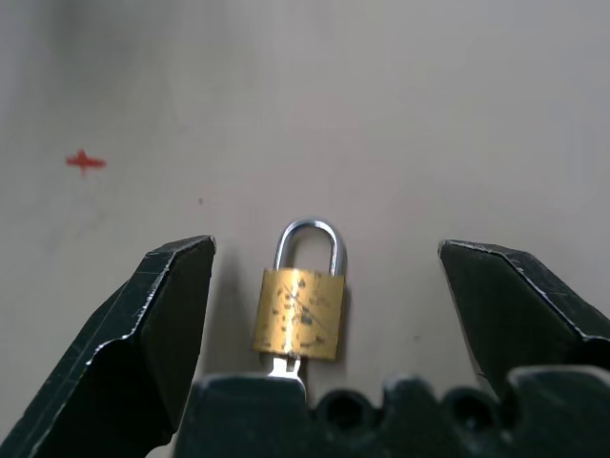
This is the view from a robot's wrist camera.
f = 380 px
The key near x=287, y=364 has a depth from the camera of 101 mm.
The breadth of the brass padlock near x=298, y=312 is about 22 mm.
From the key near x=287, y=364 to the brass padlock near x=298, y=312 it is 15 mm.
Seen from the camera, the brass padlock near x=298, y=312 lies at a depth of 97 mm.
